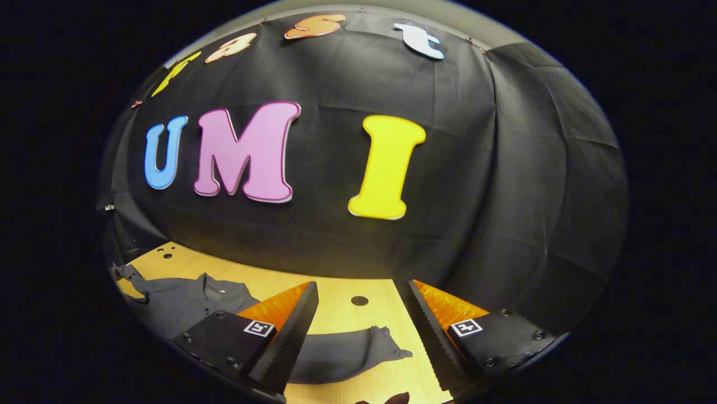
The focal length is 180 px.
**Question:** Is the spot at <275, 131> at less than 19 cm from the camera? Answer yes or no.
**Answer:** no

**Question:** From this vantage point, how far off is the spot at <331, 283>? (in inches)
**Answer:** 21.7 in

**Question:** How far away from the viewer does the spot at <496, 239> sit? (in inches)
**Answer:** 17.1 in

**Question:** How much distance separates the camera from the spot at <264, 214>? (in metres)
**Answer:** 0.459 m

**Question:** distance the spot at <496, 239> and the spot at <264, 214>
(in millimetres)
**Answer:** 708 mm

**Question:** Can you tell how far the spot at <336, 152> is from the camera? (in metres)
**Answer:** 0.424 m

